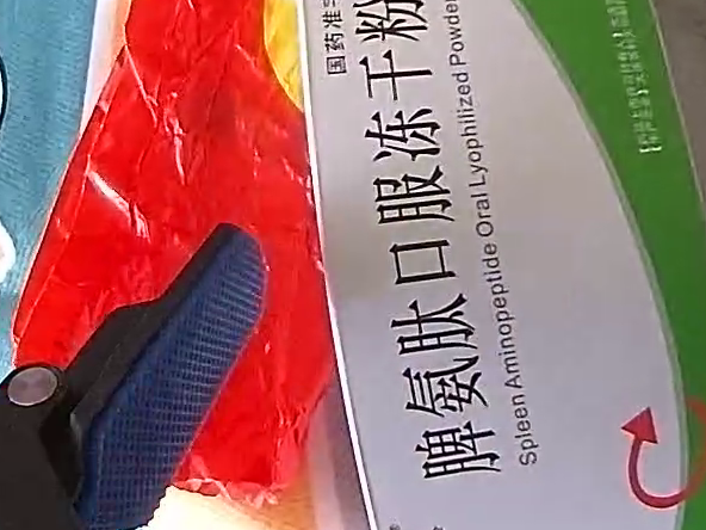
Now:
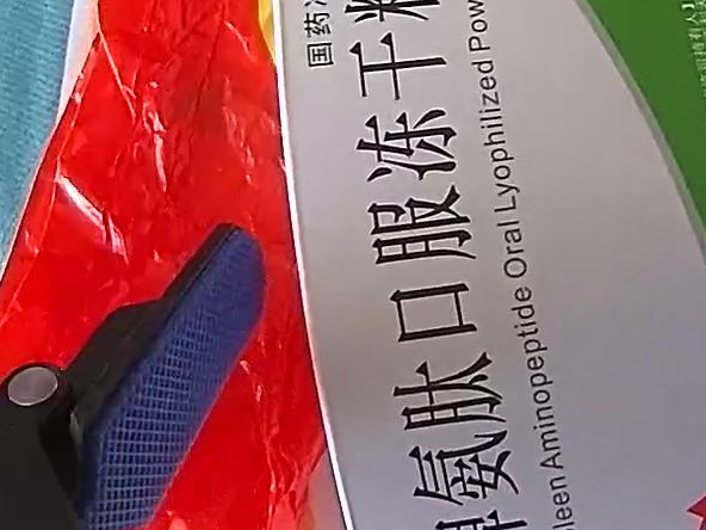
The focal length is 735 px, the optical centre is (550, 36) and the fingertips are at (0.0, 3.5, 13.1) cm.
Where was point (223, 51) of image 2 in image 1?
[233, 68]
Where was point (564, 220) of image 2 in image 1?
[523, 193]
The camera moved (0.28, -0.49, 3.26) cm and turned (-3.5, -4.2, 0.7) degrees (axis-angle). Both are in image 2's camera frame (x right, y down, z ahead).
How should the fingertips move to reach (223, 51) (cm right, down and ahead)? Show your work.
In image 1: (233, 68)
Lens distortion: large, but it has little effect on this depth
Corrected for the turn = (233, 68) rotated by (3.5, 4.2, -0.7) degrees = (295, 26)
Shift in x = 295 - 223 = 72 px
Pixels from centre = 295 - 550 = -255 px
Depth = (focal length × move right - pixels from centre × move ahead) / shift = (735 × 0.28 - (-255) × 3.26) / 72 = (205.8 - (-831.3)) / 72 = 1037.1 / 72 = 14.4 cm
Right of the camera ≈ -6.9 cm
Down from the camera ≈ 0.3 cm
From the fingertips = (right, down, depth) - fingertips = (-6.9, 0.3, 14.4) - (0.0, 3.5, 13.1) = (-6.9, -3.2, 1.3) cm
Is that point where the fingertips would close? no
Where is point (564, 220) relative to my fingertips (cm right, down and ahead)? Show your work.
In image 1: (523, 193)
Lens distortion: small
Corrected for the turn = (523, 193) rotated by (3.5, 4.2, -0.7) degrees = (579, 147)
Shift in y = 147 - 220 = -73 px
Pixels from centre = 147 - 36 = 111 px
Depth = (focal length × move down - pixels from centre × move ahead) / shift = (735 × (-0.49) - 111 × 3.26) / (-73) = (-360.15 - 361.86) / (-73) = -722.01 / (-73) = 9.9 cm
Right of the camera = (x - centre x) × depth / focal length = (564 - 550) × 9.9 / 735 = 0.2 cm
Down from the camera = (y - centre y) × depth / focal length = (220 - 36) × 9.9 / 735 = 2.5 cm
From the fingertips = (right, down, depth) - fingertips = (0.2, 2.5, 9.9) - (0.0, 3.5, 13.1) = (0.2, -1.0, -3.2) cm
Is that point where the fingertips would close? maybe
